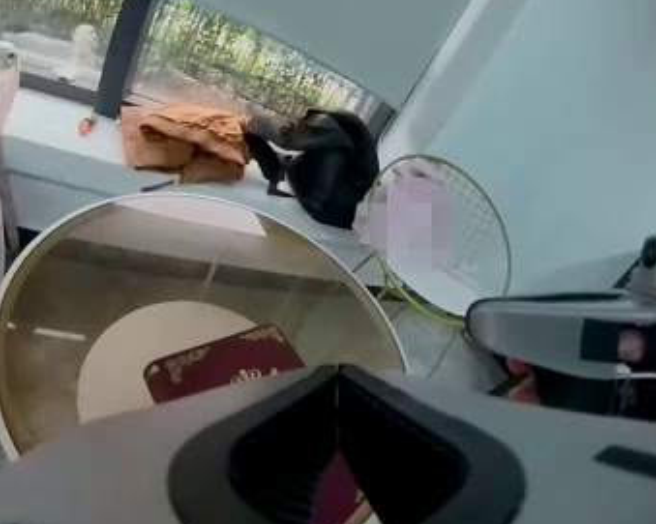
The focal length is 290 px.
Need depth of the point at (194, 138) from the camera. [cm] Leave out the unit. 67.2
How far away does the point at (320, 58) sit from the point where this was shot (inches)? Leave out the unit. 29.5
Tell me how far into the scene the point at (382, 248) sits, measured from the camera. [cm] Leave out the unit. 73.4
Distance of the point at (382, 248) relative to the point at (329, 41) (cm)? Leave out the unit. 63.3
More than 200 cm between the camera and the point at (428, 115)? No.
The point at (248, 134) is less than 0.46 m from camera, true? No.
